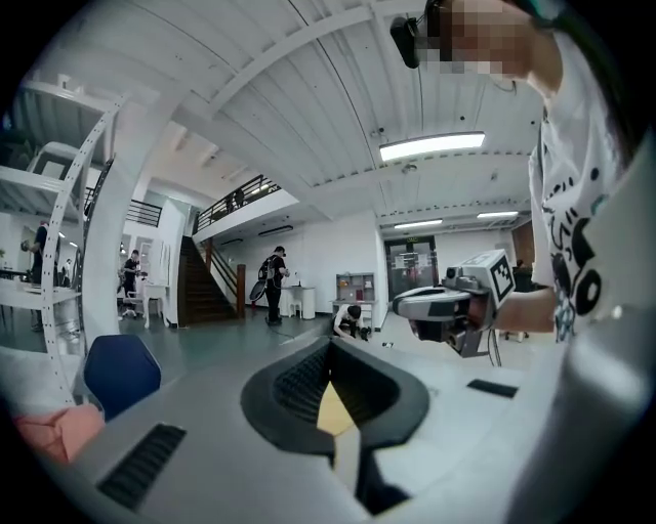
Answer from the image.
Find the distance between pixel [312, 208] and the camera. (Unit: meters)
3.612 m
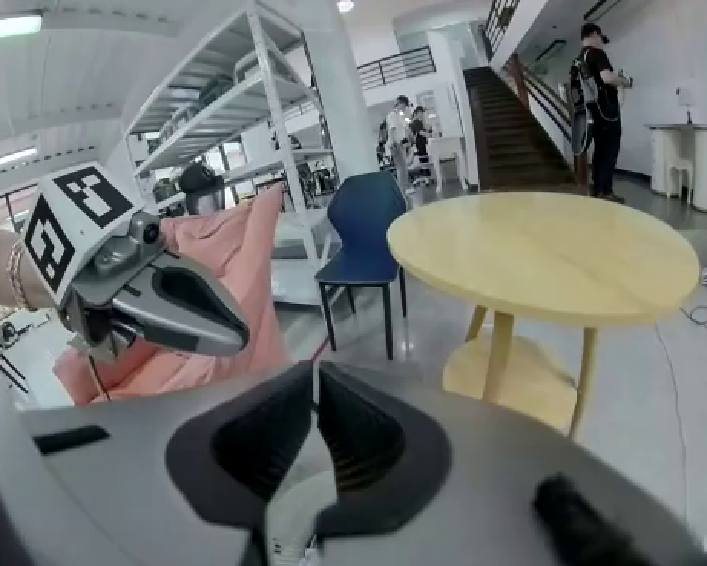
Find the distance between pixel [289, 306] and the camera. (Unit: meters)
1.712 m
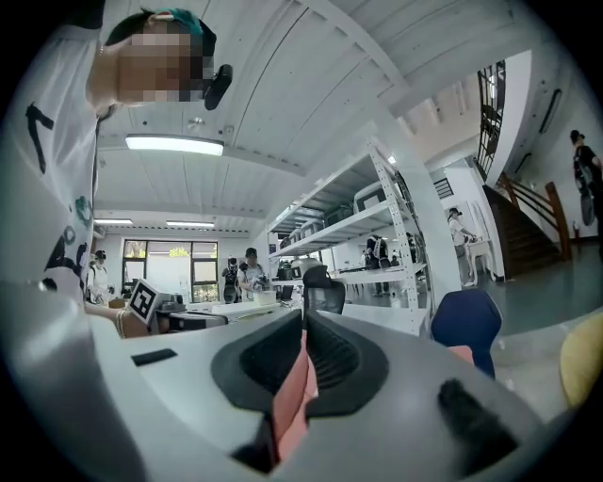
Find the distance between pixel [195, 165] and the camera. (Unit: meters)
1.845 m
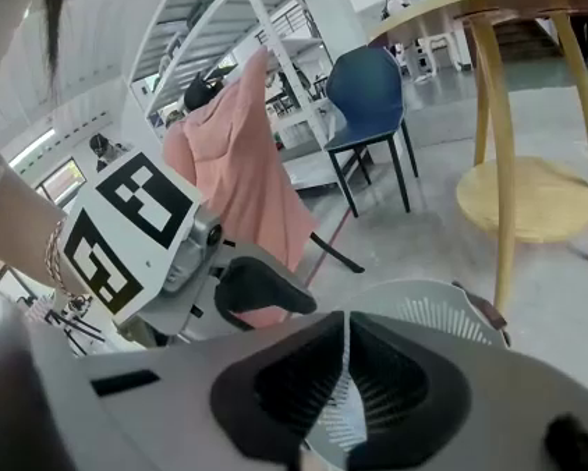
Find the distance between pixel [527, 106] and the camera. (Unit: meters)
0.666 m
